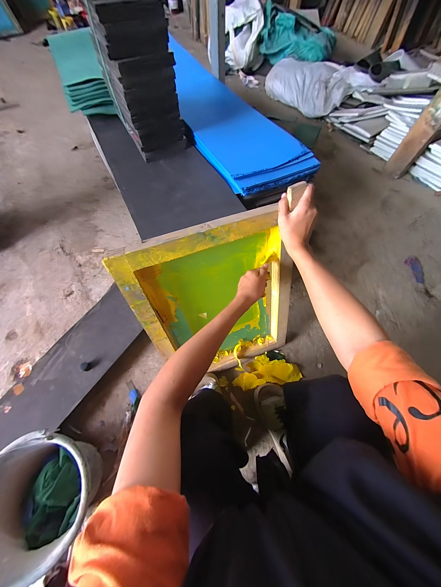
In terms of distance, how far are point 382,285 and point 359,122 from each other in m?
1.024

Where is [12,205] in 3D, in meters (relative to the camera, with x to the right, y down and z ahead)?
(-1.033, -0.438, 0.991)

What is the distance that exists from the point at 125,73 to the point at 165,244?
52.1 cm

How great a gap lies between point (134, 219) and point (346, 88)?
151.7 centimetres

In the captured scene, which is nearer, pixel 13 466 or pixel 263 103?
pixel 13 466

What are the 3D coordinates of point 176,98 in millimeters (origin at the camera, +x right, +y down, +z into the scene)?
(-133, -584, 599)

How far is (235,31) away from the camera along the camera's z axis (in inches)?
59.16

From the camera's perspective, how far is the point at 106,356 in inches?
25.77

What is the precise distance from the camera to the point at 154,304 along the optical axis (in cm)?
44.9

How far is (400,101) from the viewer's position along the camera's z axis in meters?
1.044

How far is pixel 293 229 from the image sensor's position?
0.376 meters

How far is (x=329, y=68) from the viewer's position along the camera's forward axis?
51.36 inches

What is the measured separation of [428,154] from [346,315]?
50.74 inches

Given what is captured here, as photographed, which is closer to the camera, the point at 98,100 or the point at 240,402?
the point at 240,402

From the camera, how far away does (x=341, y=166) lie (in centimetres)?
114.1

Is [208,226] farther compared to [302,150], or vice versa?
[302,150]

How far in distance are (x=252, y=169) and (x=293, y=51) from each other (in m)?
1.706

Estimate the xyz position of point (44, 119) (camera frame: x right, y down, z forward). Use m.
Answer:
(-1.211, -1.198, 1.378)

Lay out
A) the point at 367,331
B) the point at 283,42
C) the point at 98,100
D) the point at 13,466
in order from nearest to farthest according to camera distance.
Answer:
the point at 367,331 < the point at 13,466 < the point at 98,100 < the point at 283,42

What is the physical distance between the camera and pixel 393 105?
1057mm

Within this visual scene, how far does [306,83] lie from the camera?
4.335 feet

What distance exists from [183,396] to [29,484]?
0.566 meters

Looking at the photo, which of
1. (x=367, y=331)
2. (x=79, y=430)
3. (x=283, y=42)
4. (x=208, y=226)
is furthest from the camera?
(x=283, y=42)
